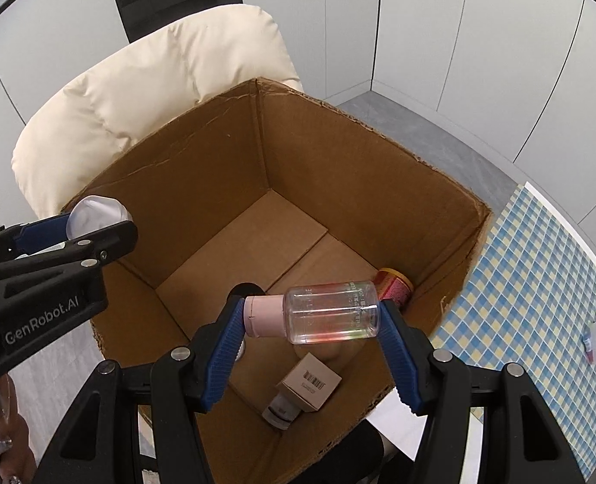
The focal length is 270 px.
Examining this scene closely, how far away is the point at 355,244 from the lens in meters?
0.37

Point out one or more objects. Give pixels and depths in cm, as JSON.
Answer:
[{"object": "open cardboard box", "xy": [351, 169], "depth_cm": 27.2}, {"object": "pink-capped bottle", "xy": [321, 313], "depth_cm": 10.9}]

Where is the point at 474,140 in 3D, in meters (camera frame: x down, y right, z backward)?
(-0.490, 0.852, -1.019)

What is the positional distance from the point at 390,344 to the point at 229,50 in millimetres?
449

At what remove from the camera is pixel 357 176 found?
0.27 meters

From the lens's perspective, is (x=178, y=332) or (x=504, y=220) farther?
(x=504, y=220)

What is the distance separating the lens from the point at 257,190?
42.9cm

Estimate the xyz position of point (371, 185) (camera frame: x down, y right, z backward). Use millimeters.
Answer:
(-59, 76, -265)

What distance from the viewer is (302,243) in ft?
1.30

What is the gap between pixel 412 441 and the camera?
0.23 metres

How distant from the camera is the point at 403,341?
81 mm

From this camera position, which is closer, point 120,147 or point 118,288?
point 118,288

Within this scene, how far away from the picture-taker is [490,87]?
76.4cm

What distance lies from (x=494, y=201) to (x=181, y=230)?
1149mm

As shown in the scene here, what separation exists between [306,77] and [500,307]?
3.600ft

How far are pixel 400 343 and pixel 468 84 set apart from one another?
4.181ft

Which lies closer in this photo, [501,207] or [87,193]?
[87,193]

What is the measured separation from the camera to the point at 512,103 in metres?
0.72
